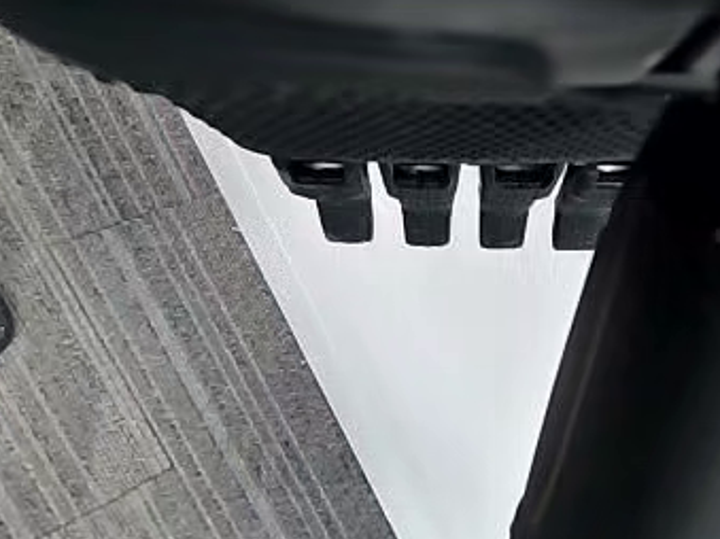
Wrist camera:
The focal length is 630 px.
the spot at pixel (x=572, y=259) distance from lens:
25.3 cm
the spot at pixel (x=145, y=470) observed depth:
58.3 cm
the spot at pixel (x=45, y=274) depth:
59.6 cm
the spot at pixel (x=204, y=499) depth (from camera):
59.0 cm
